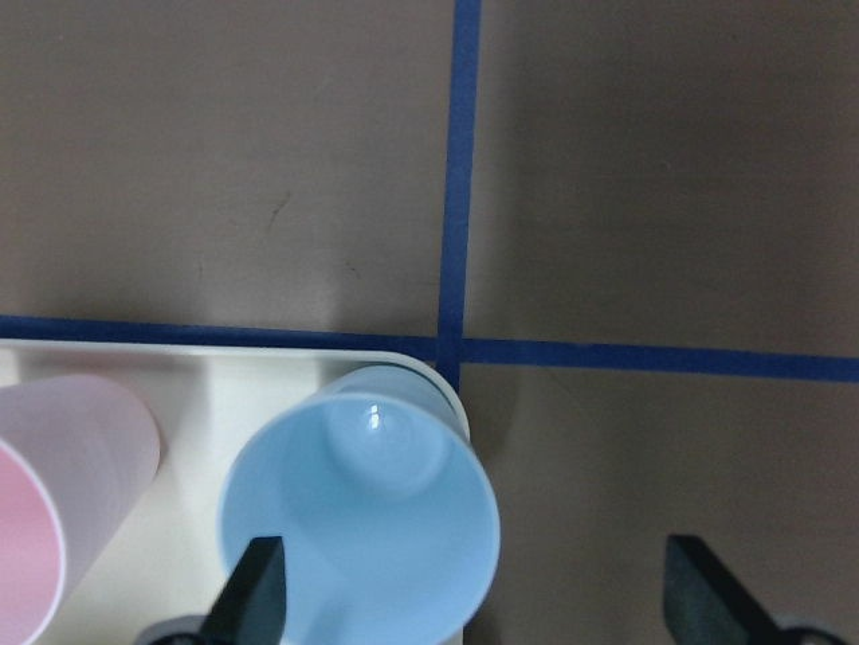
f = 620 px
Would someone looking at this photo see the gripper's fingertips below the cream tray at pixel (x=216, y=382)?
Yes.
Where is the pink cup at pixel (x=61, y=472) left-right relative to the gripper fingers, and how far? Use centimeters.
Left: 11.9cm.
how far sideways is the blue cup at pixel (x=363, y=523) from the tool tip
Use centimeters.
Left: 3.9cm.
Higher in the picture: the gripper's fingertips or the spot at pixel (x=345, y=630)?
The gripper's fingertips.
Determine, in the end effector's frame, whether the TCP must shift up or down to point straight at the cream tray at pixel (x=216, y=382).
Up.
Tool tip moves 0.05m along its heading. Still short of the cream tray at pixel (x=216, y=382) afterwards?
Yes.
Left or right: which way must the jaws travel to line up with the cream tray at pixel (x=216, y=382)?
Left.
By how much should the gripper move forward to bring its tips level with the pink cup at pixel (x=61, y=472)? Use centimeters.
1.7cm.
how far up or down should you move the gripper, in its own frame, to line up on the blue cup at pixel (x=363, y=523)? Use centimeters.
Down: 2.5cm.
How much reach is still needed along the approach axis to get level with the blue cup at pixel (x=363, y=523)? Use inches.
2.8in.
